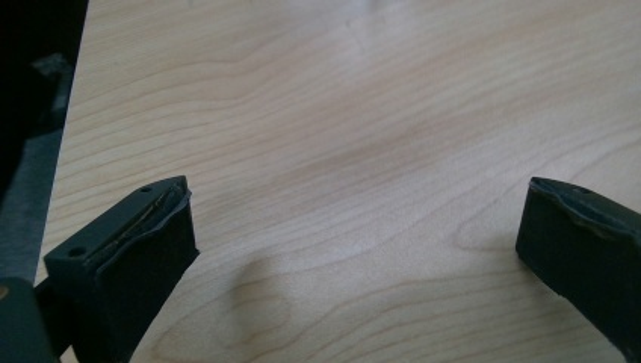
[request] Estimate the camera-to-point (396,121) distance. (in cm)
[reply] 13.2 centimetres
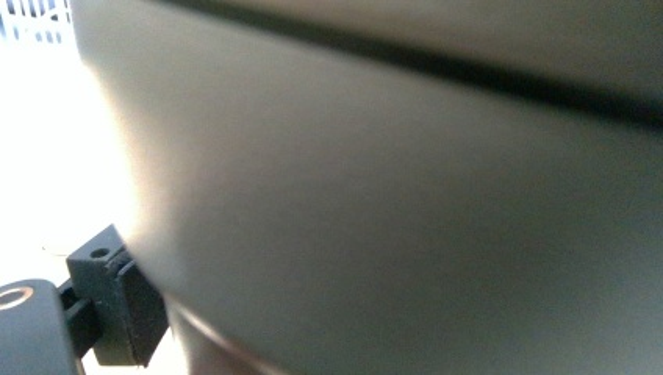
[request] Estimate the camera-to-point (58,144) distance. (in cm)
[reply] 24.6 centimetres
